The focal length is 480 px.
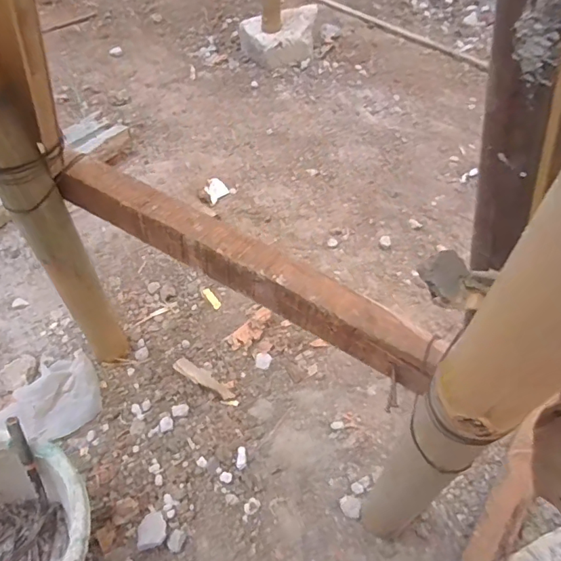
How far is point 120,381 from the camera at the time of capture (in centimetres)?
85.4

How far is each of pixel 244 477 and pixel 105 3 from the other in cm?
182.3

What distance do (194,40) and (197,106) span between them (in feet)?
1.350

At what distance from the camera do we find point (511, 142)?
0.225 m

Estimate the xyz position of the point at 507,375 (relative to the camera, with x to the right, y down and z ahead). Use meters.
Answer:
(0.117, 0.049, 0.250)

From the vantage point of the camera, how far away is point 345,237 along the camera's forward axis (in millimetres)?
1094

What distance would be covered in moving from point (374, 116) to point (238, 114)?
15.14 inches

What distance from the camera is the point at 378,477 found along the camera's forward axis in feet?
2.558

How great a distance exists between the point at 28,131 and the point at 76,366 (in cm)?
49.3

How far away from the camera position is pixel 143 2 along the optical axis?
1825 mm

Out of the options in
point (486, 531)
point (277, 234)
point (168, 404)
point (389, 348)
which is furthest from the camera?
point (277, 234)

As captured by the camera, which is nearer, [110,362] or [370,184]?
[110,362]

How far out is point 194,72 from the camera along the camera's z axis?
150.5cm

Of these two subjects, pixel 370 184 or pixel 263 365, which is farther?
pixel 370 184

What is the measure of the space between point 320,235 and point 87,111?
78.4 centimetres

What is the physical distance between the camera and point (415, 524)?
0.744 m

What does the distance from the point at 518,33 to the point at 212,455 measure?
28.87 inches

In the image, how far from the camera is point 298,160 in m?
1.241

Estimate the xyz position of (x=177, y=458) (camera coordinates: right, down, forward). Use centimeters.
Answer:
(-16.6, 28.6, 77.6)

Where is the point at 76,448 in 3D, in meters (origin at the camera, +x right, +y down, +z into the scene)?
(-0.332, 0.274, 0.788)

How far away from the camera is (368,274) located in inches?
40.73

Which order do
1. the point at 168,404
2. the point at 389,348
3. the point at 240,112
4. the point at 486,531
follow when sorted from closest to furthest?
the point at 389,348 < the point at 486,531 < the point at 168,404 < the point at 240,112

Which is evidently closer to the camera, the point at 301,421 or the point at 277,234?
the point at 301,421
